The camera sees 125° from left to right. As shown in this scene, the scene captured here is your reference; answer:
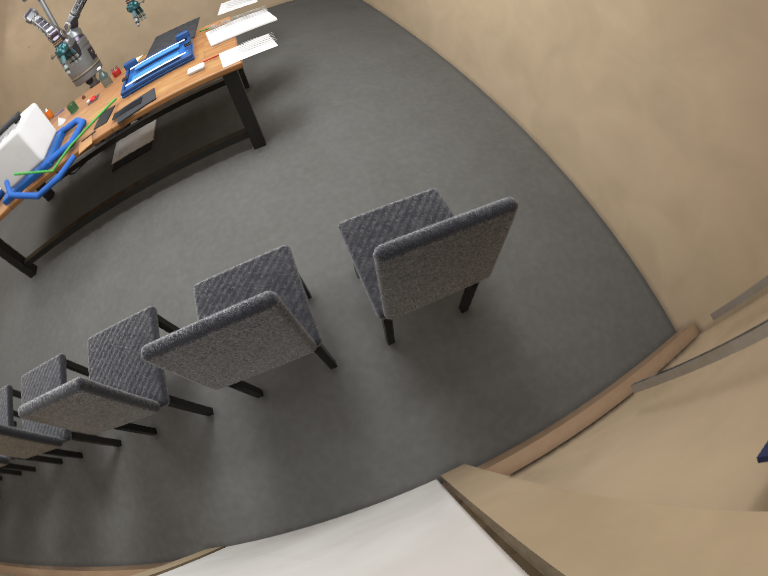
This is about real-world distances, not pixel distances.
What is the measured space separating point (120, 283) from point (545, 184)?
2.948m

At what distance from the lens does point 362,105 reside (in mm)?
2523

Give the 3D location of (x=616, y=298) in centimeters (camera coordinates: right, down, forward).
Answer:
(131.8, 6.0, 170.1)

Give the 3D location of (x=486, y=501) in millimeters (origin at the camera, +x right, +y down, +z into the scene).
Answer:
(217, 453, 632)

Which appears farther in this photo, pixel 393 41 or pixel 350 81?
pixel 393 41

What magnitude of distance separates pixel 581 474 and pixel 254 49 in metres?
2.623

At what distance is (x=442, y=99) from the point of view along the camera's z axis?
8.229 feet

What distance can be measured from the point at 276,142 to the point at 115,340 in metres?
1.786

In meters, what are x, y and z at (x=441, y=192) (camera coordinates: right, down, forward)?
(0.350, -0.582, 2.076)

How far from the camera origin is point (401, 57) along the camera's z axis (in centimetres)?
286.1

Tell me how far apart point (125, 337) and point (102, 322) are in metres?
0.906

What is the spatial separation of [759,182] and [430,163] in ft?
6.228

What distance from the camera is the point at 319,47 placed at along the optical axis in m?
3.089

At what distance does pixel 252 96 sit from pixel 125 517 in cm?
337.7

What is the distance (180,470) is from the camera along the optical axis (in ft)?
4.736

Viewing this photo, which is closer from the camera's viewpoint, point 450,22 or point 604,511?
point 604,511

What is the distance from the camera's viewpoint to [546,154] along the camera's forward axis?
86.38 inches

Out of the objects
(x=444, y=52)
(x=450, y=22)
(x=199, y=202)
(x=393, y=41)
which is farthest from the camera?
(x=393, y=41)

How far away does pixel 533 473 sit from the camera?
1.080 metres

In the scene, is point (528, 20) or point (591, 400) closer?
point (591, 400)

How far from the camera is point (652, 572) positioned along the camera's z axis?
5.69 inches

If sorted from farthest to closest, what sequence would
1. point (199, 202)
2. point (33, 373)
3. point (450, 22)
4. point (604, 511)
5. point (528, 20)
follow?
point (450, 22)
point (199, 202)
point (528, 20)
point (33, 373)
point (604, 511)

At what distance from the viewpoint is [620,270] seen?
1773 mm
